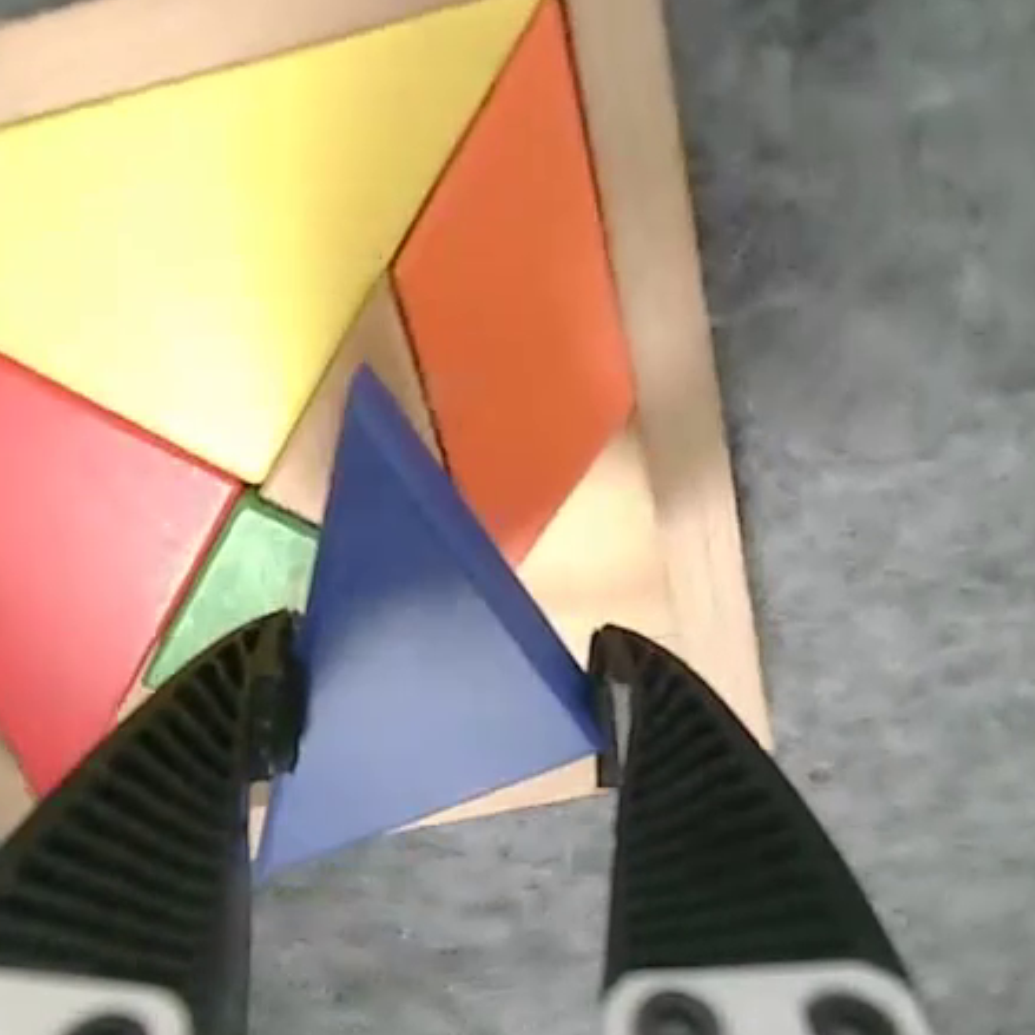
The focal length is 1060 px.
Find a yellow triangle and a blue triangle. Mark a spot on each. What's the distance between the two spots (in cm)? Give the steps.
Yellow triangle: at (175, 251), depth ≈ 13.2 cm
Blue triangle: at (411, 649), depth ≈ 11.7 cm
Offset in the image plane ≈ 5.6 cm
Depth offset = 13.2 - 11.7 = 1.5 cm
Straight-line distance = sqrt(offset in the image plane^2 + depth offset^2) = sqrt(5.6^2 + 1.5^2) = 5.8 cm
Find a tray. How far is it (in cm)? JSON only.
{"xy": [684, 392], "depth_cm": 13.9}
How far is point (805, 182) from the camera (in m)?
0.133
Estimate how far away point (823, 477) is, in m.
0.150
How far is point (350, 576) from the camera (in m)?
0.116
